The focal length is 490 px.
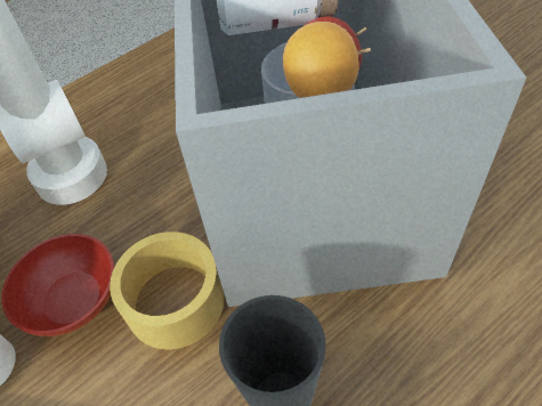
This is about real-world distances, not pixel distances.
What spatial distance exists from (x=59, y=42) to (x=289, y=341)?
220.4cm

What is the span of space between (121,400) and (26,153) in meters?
0.260

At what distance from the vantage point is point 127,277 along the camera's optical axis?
17.29 inches

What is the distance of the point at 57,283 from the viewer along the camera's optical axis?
0.477m

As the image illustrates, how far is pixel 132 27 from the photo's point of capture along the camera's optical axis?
219.1cm

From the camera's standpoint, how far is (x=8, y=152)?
24.02 inches

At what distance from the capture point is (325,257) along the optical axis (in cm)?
40.8

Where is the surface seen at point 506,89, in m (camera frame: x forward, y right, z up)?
(0.293, 0.134, 0.065)

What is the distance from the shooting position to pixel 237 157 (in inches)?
12.05

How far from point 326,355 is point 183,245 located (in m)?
0.159

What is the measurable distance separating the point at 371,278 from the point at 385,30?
0.241 meters

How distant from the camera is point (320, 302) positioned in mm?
451

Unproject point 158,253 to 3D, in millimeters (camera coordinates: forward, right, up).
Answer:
(460, -107, -48)

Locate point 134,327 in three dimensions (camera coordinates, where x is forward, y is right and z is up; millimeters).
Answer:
(412, -117, -107)

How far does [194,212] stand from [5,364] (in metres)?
0.228

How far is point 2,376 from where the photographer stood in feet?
1.352

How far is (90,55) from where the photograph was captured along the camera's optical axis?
82.00 inches
